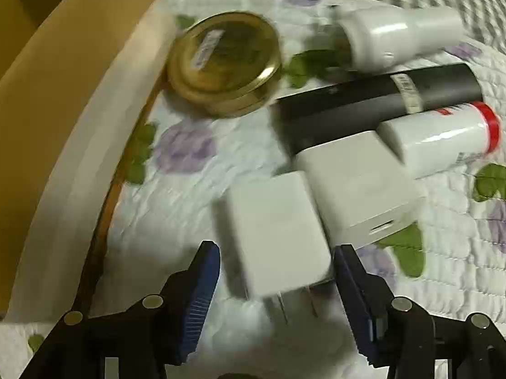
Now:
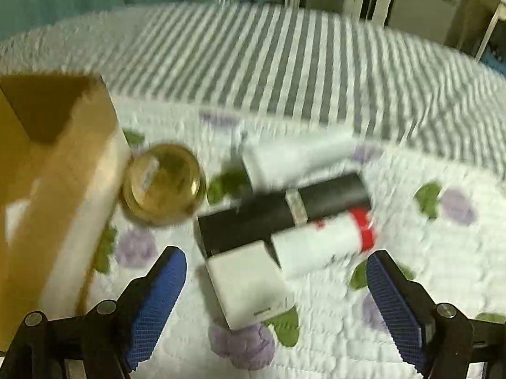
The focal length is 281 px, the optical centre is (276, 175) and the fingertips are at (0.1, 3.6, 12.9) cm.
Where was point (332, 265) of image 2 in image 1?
[452, 170]
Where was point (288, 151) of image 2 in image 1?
[399, 21]
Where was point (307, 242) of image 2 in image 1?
[434, 132]
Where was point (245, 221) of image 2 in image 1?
[345, 105]
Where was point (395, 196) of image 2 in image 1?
[502, 100]
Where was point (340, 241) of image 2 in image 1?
[468, 135]
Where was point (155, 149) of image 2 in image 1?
[215, 20]
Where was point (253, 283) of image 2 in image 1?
[365, 187]
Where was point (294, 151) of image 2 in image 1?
[405, 22]
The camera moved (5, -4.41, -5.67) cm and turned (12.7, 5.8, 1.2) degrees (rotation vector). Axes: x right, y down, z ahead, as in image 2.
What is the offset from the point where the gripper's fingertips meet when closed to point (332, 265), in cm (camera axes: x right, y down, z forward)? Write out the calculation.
Same point in image 1: (452, 170)
Lens distortion: too large to triangulate
Estimated depth: about 21.5 cm
Right of the camera: about 4.5 cm
Down from the camera: about 7.2 cm
From the fingertips = (right, down, depth) - fingertips = (4.5, 7.2, 21.5) - (0.1, 3.6, 12.9) = (4.4, 3.6, 8.6) cm
Between the fingers? no
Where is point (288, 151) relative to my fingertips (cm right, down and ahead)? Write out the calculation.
Same point in image 1: (399, 21)
Lens distortion: too large to triangulate
Estimated depth: about 23.1 cm
Right of the camera = (x - centre x) * depth / focal length = (288 - 276) * 23.1 / 281 = 1.0 cm
Down from the camera = (y - centre y) * depth / focal length = (151 - 175) * 23.1 / 281 = -2.0 cm
From the fingertips = (right, down, depth) - fingertips = (1.0, -2.0, 23.1) - (0.1, 3.6, 12.9) = (0.9, -5.6, 10.2) cm
Between the fingers? no
